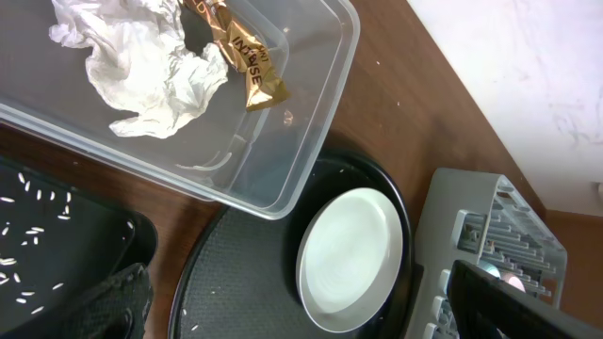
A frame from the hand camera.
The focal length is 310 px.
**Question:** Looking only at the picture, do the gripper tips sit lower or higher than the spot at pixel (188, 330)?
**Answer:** In the picture, the gripper tips appear higher than the spot at pixel (188, 330).

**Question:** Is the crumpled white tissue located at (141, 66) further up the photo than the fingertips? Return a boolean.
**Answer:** True.

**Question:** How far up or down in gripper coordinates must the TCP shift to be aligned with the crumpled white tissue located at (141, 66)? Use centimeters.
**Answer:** It's 4.2 cm up in the gripper's frame.

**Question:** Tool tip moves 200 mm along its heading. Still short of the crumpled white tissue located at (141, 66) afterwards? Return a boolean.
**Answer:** false

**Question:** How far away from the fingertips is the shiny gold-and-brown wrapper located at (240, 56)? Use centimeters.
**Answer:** I estimate 23.5 cm.

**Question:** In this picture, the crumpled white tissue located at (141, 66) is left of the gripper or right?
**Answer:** Easy: left.

